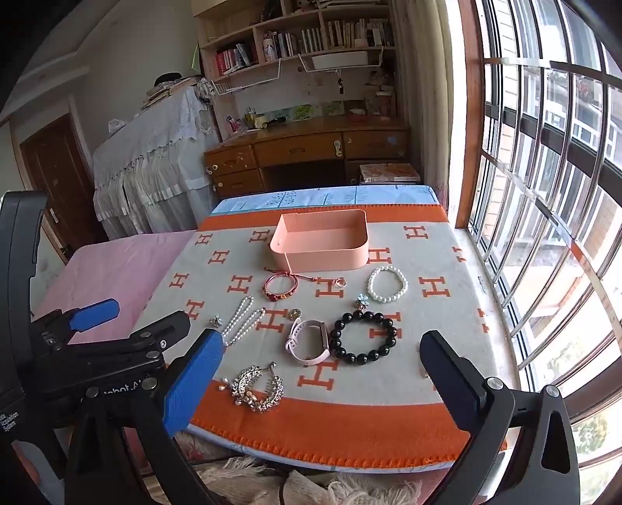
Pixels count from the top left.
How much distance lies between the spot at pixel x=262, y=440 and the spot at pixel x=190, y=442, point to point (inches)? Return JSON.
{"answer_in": 5.4}
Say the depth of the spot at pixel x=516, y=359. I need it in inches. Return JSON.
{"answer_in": 19.9}
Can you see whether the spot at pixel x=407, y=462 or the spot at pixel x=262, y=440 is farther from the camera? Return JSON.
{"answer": "spot at pixel x=262, y=440"}
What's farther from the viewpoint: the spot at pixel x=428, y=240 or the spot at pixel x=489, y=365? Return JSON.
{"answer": "spot at pixel x=428, y=240"}
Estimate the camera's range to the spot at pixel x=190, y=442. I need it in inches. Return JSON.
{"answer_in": 9.7}
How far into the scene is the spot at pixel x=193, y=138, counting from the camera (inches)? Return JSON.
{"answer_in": 48.3}
